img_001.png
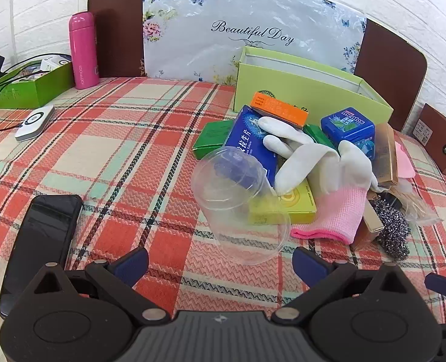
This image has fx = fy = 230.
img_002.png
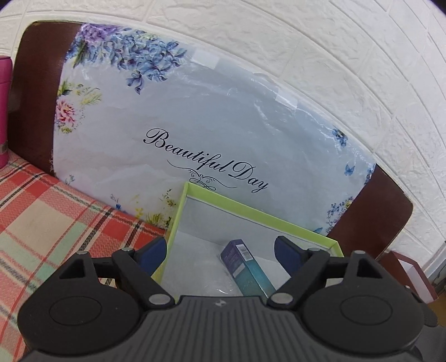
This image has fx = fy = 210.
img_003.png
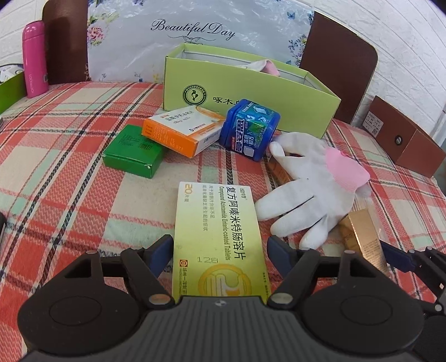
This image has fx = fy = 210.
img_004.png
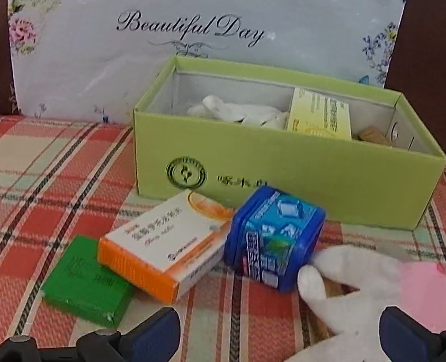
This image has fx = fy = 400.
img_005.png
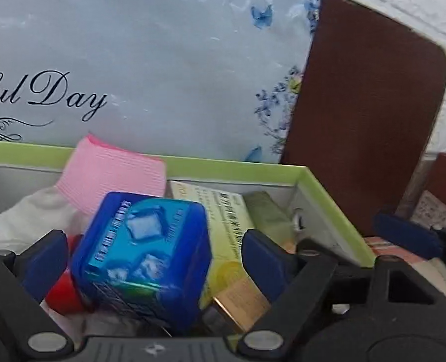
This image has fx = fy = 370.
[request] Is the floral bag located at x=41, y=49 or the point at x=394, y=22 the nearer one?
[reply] floral bag located at x=41, y=49
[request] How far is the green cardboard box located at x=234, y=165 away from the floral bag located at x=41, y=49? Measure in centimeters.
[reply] 17.0
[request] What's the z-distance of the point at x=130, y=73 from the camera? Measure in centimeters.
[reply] 24.0
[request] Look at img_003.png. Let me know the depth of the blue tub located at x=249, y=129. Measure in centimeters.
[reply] 22.9
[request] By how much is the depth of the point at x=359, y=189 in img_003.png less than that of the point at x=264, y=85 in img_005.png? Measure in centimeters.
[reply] 7.0
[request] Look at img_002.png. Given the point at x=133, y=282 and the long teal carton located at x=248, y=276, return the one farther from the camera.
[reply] long teal carton located at x=248, y=276
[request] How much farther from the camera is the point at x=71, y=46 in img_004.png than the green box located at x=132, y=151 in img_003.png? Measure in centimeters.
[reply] 25.1
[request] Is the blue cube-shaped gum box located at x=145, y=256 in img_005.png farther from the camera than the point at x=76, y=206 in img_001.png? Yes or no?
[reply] no
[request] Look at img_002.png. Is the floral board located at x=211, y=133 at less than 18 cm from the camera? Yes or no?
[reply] no
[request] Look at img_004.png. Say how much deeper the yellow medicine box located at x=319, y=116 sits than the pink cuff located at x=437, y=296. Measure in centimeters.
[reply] 16.0
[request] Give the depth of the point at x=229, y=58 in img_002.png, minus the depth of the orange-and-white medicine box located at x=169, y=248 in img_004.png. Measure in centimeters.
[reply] -5.3
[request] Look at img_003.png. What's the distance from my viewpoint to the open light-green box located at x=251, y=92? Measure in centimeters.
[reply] 27.6
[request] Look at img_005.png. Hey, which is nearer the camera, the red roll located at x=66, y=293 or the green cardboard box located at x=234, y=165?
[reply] red roll
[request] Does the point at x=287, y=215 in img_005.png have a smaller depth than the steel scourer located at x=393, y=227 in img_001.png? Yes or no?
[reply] no
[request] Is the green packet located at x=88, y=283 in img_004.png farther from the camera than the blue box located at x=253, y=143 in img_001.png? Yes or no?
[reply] yes
